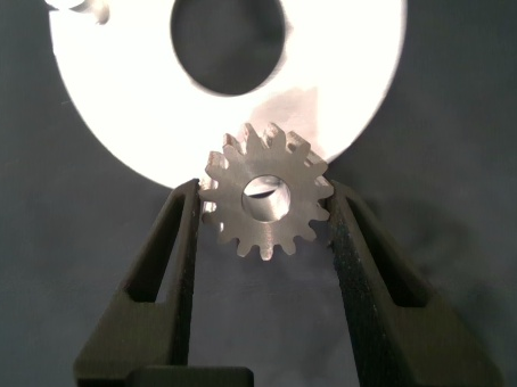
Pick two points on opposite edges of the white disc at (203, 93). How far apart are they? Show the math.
Physical span ≈ 13.1 cm
Edge pixels: (68, 93), (385, 93)
Span in pixels = 385 − 68 = 317 px
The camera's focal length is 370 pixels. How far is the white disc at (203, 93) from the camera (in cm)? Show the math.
Depth = focal length × physical span / span in pixels = 370 × 13.1 / 317 = 15.3 cm
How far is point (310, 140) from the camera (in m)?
0.16
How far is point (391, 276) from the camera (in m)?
0.09
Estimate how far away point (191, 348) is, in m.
0.20
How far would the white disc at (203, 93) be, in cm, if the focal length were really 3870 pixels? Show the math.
Depth = focal length × physical span / span in pixels = 3870 × 13.1 / 317 = 159.9 cm
